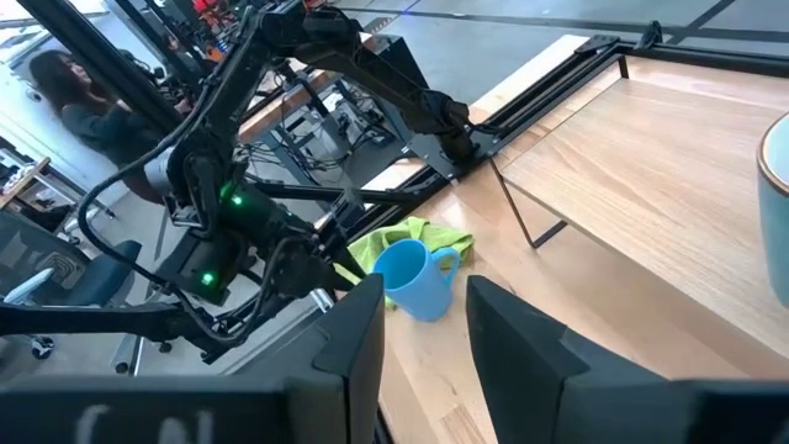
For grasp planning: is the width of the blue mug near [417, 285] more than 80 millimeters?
Yes.
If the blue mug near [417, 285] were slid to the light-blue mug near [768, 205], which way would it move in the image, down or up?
up
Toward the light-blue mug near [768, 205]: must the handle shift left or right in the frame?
right
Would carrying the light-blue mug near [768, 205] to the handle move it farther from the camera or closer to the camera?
farther
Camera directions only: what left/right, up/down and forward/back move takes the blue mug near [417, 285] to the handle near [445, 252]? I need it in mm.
48 right / 37 up / 85 forward
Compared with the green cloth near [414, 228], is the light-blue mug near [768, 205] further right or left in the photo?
right
